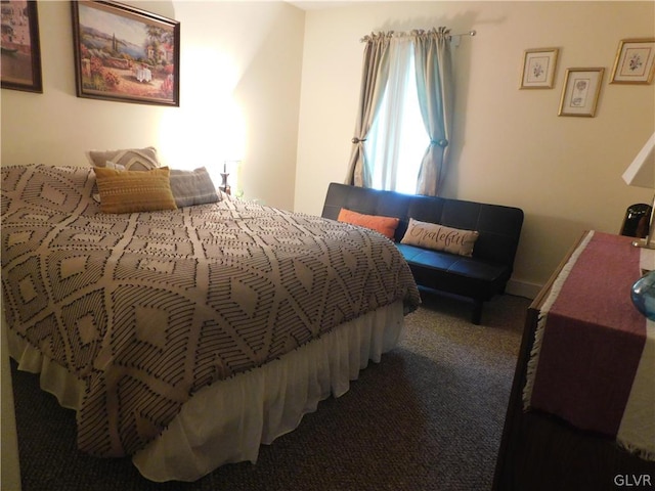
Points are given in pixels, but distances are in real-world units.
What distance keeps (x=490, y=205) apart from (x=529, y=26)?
144 cm

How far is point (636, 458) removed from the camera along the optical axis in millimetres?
1141

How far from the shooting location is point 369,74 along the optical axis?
400 cm

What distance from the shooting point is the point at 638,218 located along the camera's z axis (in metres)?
2.70

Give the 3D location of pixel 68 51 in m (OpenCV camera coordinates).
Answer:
(-1.67, -1.25, 2.69)

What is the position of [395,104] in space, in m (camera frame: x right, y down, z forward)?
(0.65, -1.34, 3.99)

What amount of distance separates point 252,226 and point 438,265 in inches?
58.3

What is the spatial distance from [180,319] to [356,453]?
929 millimetres

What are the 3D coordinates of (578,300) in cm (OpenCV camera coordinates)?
(74, 16, 124)

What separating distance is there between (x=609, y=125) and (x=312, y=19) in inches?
117

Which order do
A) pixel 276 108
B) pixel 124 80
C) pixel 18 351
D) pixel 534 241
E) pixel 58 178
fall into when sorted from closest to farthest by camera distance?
pixel 18 351 → pixel 58 178 → pixel 124 80 → pixel 534 241 → pixel 276 108

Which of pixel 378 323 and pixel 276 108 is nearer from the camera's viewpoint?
pixel 378 323

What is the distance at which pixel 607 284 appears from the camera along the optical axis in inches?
54.6

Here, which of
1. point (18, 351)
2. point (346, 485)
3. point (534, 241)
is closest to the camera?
point (346, 485)

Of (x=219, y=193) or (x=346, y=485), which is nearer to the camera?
(x=346, y=485)

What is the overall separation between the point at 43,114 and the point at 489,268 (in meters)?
3.20

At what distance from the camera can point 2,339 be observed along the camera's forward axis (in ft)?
2.46

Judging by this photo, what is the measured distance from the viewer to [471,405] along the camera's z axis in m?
2.07

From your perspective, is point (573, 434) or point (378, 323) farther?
point (378, 323)

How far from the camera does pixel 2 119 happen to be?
2461 mm

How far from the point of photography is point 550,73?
3307 mm

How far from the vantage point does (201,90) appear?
3.61 meters

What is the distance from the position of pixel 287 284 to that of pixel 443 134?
264 centimetres
